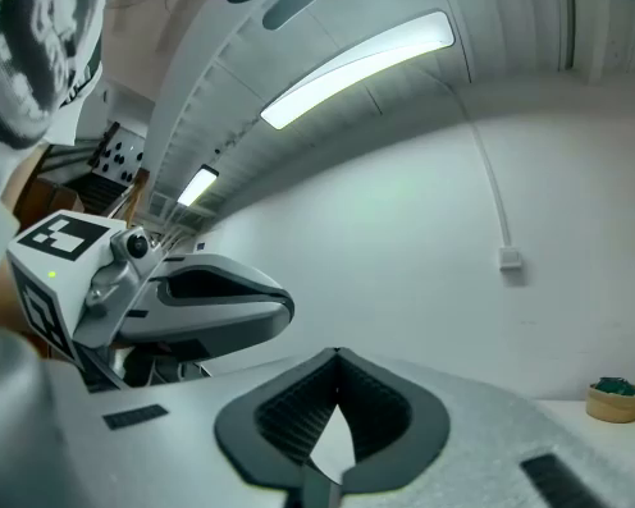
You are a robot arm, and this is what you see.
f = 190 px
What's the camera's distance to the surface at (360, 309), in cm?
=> 103.1 centimetres
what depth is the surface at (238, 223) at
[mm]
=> 2463 millimetres
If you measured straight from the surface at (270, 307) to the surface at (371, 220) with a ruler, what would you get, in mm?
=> 1115 millimetres
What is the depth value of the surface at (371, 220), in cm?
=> 113.9 centimetres
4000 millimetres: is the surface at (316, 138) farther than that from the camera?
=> nope
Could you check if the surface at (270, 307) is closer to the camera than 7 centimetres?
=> nope
